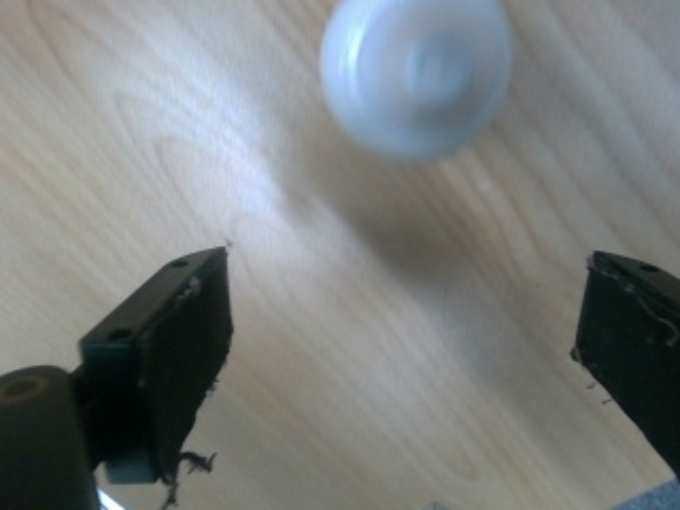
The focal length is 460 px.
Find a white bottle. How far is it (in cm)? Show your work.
Pixel: (417, 54)
Edge pixels: (324, 79), (508, 79)
Apparent size = 508 − 324 = 184 px
Actual size ≈ 4.8 cm
Distance from the camera = focal length × actual size / apparent size = 460 × 4.8 / 184 = 12.0 cm
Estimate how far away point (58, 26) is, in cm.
12.0
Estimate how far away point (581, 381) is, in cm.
15.2
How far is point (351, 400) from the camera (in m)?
0.160
